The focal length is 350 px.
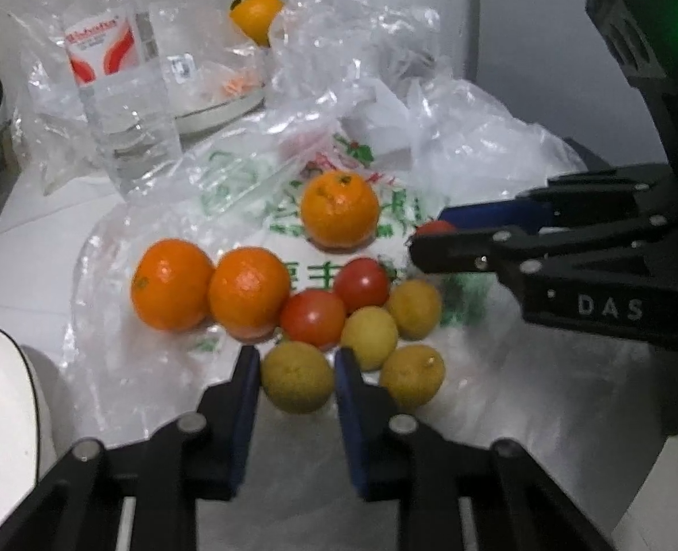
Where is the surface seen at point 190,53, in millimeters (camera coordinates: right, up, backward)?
(-147, 233, -290)

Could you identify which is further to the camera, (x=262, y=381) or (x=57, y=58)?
(x=57, y=58)

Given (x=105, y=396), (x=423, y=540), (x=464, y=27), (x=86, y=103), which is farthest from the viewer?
(x=464, y=27)

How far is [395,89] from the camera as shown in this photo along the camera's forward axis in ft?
0.79

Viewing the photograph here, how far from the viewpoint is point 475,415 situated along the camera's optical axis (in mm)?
132

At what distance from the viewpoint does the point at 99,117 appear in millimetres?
188

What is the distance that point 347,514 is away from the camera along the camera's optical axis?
105mm

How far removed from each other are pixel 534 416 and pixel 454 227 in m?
0.10

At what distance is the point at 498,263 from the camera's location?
0.395 ft

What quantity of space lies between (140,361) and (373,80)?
0.22 m

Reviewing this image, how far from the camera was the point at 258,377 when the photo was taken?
109 mm

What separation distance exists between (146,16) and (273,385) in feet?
0.83

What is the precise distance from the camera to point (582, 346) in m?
0.14

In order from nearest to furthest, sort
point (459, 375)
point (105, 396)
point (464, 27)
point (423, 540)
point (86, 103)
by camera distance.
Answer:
point (423, 540) < point (105, 396) < point (459, 375) < point (86, 103) < point (464, 27)

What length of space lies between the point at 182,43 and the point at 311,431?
1.207 ft

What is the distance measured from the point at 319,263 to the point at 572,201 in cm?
13.8

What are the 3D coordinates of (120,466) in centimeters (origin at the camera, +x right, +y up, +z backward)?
(-4.8, -4.5, -6.0)

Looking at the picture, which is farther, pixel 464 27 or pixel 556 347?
pixel 464 27

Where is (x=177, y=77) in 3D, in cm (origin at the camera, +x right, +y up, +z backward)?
(-15.6, 20.0, -28.5)

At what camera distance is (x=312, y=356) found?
0.381ft

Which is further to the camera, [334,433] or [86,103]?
[86,103]

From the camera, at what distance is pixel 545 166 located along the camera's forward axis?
21.1 centimetres

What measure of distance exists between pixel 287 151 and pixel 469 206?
11.9 centimetres
